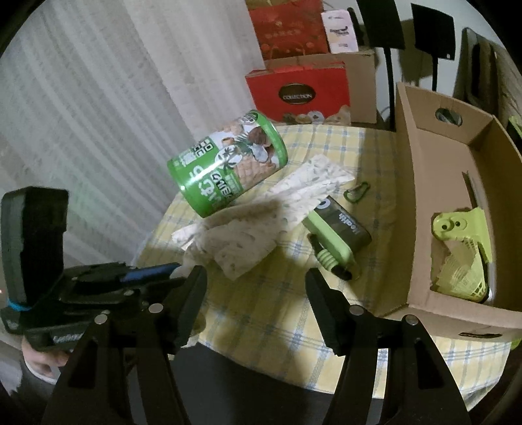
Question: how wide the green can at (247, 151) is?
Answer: Roughly 0.090 m.

